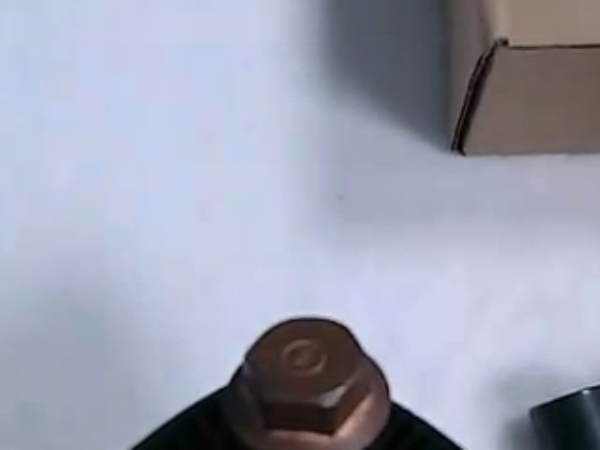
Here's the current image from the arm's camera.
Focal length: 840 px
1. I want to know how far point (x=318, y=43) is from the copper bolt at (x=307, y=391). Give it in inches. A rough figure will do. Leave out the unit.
5
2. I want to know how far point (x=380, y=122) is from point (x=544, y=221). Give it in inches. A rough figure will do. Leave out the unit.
2
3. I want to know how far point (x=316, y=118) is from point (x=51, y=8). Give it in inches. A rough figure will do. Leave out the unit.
3
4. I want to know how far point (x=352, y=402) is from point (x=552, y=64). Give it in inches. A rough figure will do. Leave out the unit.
4
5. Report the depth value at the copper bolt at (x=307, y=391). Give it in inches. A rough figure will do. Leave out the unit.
4
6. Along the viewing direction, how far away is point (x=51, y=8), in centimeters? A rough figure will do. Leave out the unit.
23
